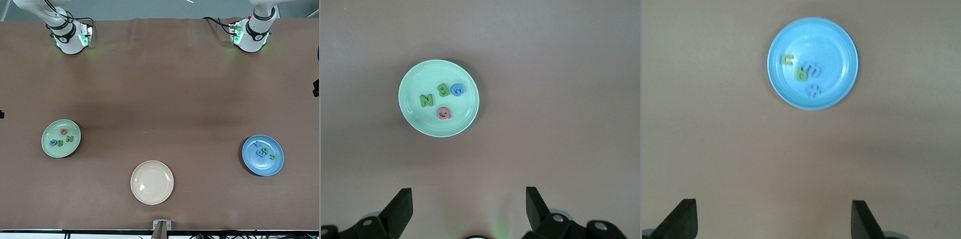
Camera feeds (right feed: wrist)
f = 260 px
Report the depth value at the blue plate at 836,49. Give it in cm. about 58.8 cm
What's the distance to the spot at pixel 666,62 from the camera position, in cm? about 60.7 cm
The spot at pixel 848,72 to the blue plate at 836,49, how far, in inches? about 2.2 in
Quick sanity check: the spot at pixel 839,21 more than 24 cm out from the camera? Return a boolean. true
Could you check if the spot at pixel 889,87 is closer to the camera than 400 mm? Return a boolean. false
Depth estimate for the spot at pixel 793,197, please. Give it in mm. about 658 mm
